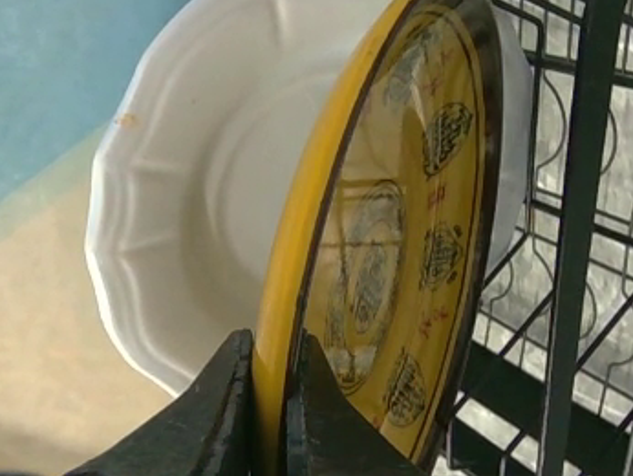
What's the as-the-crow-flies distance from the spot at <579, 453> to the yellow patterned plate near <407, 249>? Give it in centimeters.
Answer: About 35.6 centimeters.
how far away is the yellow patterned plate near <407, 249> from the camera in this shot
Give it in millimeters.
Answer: About 201 millimeters.
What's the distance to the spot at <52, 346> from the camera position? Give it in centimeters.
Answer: About 20.2 centimeters.
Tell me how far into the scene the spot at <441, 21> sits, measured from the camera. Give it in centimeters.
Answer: About 17.2 centimeters.
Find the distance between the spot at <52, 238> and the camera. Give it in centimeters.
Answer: About 19.0 centimeters.
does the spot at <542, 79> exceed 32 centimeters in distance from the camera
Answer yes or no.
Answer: Yes.
